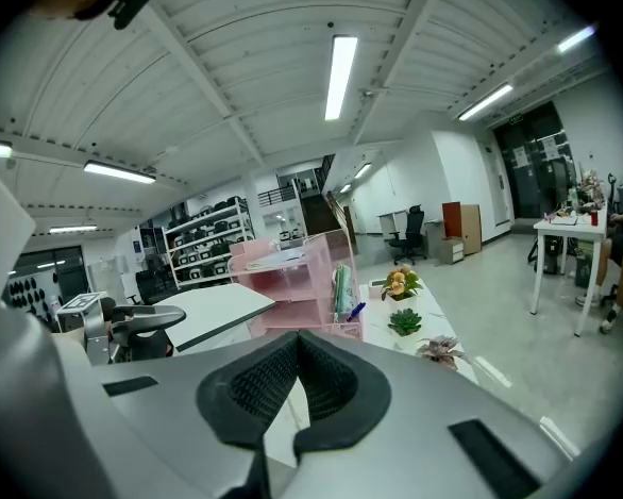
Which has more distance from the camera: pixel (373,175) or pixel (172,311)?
pixel (373,175)
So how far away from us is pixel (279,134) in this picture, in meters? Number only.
2.50
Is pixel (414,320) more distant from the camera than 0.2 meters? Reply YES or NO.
YES
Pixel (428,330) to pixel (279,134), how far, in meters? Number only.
3.26
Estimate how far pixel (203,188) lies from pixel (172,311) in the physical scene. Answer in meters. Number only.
4.06
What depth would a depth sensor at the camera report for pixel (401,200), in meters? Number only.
3.76
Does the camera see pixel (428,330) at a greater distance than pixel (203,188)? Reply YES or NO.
NO
